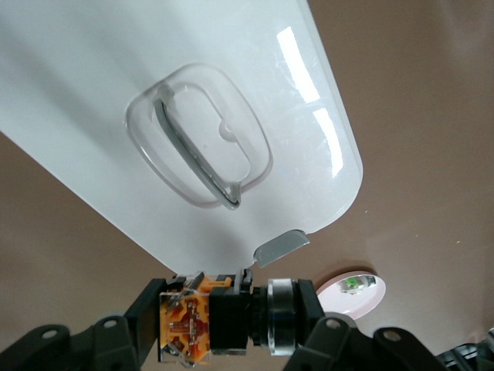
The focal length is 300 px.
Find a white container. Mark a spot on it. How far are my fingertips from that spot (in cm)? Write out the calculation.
Where the fingertips would meet: pixel (230, 302), depth ≈ 16.4 cm
White container: pixel (252, 104), depth ≈ 24.3 cm
Forward = object depth − fingertip depth = 24.3 − 16.4 = 7.9 cm
Right of the fingertips ≈ 1.3 cm
Down from the fingertips ≈ -13.0 cm
Distance = √(forward² + right² + down²) = √(7.9² + 1.3² + (-13.0)²) = 15.3 cm
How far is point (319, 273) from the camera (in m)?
0.640
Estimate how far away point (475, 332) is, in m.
1.012
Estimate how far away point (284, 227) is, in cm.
32.8
